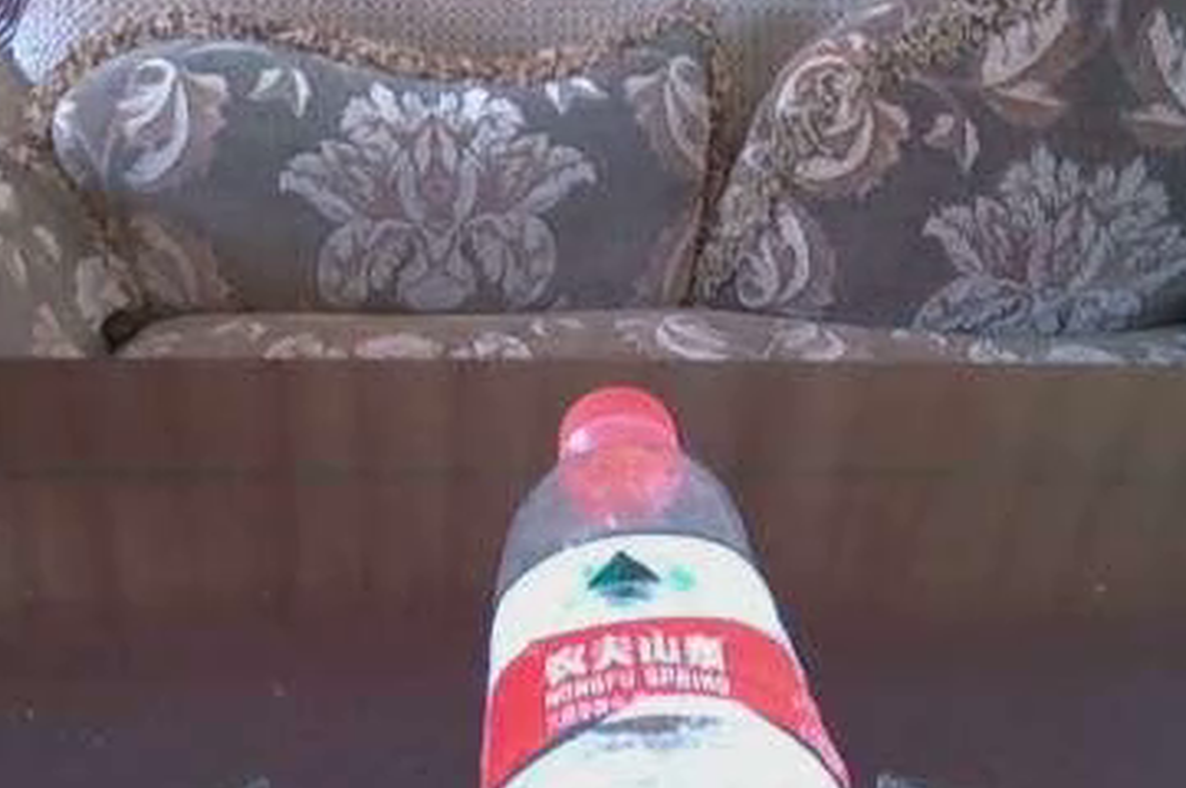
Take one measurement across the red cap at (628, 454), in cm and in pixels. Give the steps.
Physical size ~ 3.0 cm
Opposite edges: (560, 454), (681, 454)
Size in pixels = 681 - 560 = 121 px
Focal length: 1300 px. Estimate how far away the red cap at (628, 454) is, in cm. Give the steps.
Distance from the camera = focal length * physical size / size in pixels = 1300 * 3.0 / 121 = 32.2 cm
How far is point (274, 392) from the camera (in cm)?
44.5
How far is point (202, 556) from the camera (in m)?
0.366
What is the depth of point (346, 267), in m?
1.341
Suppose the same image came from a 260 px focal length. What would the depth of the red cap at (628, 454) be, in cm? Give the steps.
Distance from the camera = focal length * physical size / size in pixels = 260 * 3.0 / 121 = 6.4 cm
